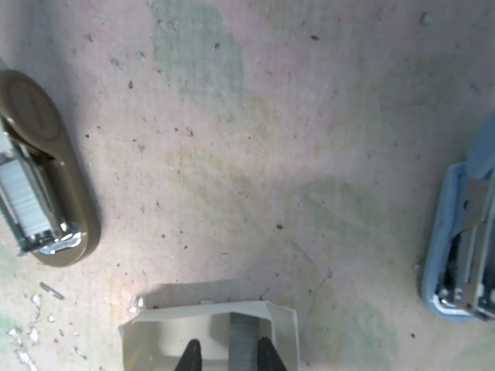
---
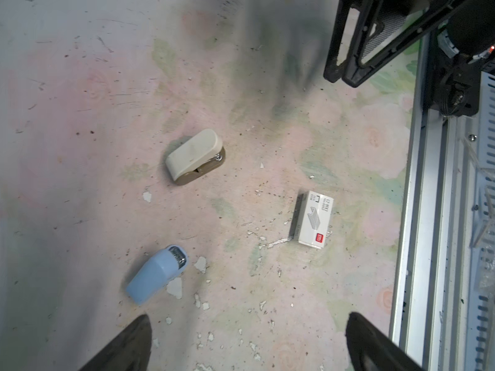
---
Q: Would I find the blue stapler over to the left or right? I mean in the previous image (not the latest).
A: right
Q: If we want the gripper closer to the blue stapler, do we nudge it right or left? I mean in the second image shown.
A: left
